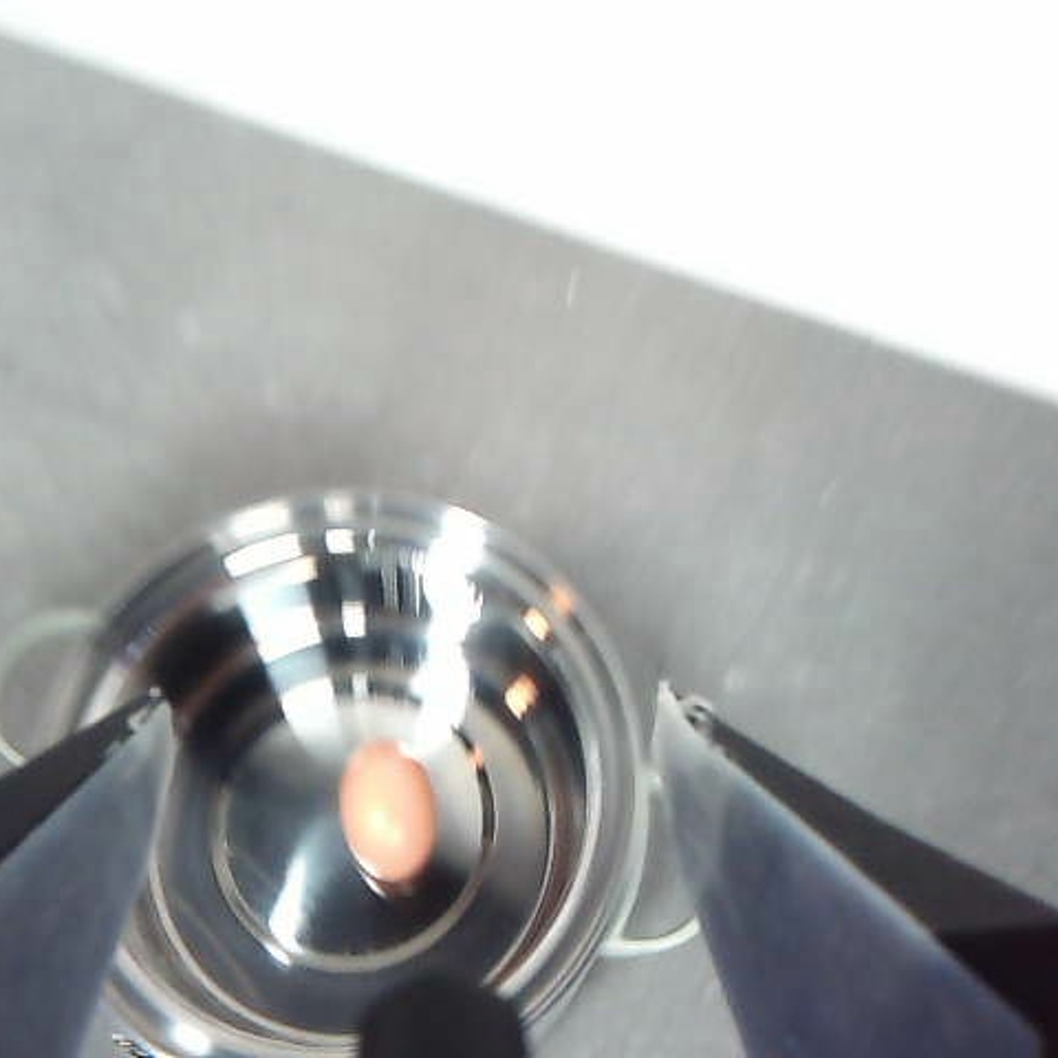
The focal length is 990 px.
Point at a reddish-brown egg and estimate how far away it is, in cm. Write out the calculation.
Position in the image: (389, 810)
Endpoints: (390, 743), (390, 898)
Apparent span = 898 - 743 = 155 px
Actual span: about 6.6 cm
Distance = focal length * actual span / apparent span = 990 * 6.6 / 155 = 42.2 cm
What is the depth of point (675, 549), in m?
0.584
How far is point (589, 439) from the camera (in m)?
0.621
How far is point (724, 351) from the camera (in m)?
0.653
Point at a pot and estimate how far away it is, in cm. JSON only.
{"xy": [369, 512], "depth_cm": 43.0}
